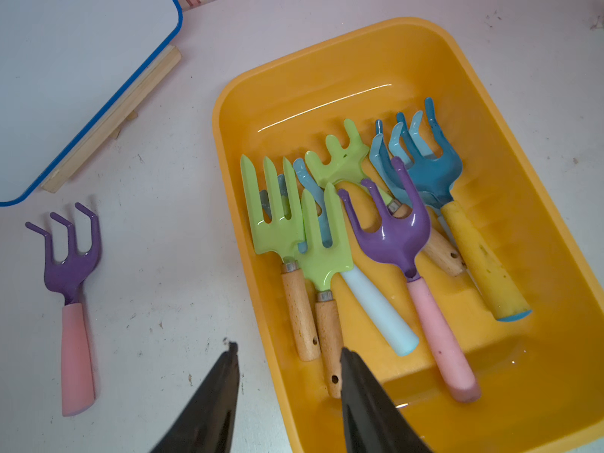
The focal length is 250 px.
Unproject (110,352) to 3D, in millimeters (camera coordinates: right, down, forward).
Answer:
(-212, 129, 266)

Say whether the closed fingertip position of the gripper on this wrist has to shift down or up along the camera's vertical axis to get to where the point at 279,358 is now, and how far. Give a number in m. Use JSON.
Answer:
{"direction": "down", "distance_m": 0.048}

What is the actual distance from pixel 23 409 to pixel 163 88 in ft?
1.279

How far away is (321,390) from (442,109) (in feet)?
0.985

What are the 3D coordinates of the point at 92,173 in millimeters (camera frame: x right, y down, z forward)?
(-276, -66, 314)

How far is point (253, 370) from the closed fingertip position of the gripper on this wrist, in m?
0.190

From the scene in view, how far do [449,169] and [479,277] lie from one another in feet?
0.351

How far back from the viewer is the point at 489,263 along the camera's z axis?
0.220 m

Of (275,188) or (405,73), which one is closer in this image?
(275,188)

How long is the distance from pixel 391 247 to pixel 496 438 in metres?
0.148

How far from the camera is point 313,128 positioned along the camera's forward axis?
309mm

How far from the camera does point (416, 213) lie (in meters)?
0.248

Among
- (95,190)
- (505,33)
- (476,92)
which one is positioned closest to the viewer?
(476,92)

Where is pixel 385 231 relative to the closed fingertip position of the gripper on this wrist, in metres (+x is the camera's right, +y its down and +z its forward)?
(0.088, -0.045, 0.163)

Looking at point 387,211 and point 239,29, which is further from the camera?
point 239,29

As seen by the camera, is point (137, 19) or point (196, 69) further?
point (196, 69)

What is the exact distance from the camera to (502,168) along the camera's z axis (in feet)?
0.781

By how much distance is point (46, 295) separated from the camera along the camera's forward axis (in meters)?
0.282

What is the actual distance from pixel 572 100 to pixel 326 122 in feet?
0.915

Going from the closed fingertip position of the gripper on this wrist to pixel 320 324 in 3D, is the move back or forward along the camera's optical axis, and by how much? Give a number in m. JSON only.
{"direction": "forward", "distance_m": 0.148}

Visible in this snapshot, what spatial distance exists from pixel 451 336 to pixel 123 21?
43.6 cm

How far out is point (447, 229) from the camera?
0.263 metres

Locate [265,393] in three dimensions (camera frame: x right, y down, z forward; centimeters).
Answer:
(-3.7, 15.6, 25.3)

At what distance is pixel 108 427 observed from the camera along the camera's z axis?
251 mm

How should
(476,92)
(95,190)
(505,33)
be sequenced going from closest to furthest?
(476,92) → (95,190) → (505,33)

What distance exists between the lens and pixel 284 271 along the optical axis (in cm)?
24.6

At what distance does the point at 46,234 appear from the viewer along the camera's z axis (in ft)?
0.965
